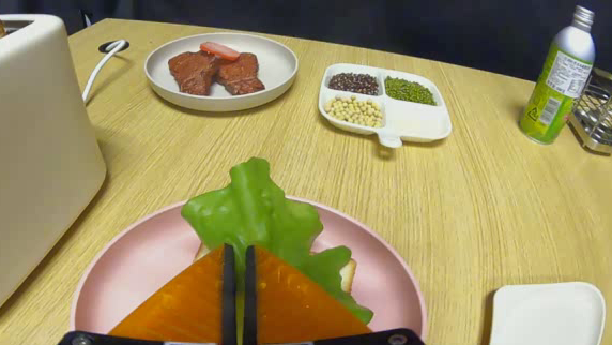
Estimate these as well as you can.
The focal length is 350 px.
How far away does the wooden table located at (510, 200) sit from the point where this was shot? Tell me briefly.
32.5 cm or so.
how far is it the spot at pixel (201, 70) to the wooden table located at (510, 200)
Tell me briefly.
About 40.5 cm.
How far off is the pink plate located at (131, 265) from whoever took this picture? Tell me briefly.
21.0 cm or so.
